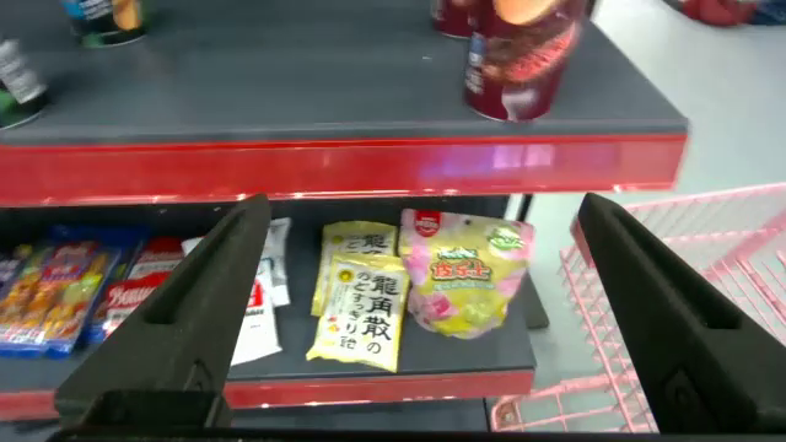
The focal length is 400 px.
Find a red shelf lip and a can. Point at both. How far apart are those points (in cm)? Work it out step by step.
Red shelf lip: pixel (162, 172), depth ≈ 27.0 cm
Can: pixel (525, 36), depth ≈ 23.7 cm
Gap across the image ≈ 24.4 cm
Depth gap = 27.0 - 23.7 = 3.3 cm
Straight-line distance = √(gap across the image² + depth gap²) = √(24.4² + 3.3²) = 24.6 cm
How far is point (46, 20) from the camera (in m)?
0.430
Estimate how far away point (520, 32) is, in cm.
23.6
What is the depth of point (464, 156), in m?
0.276
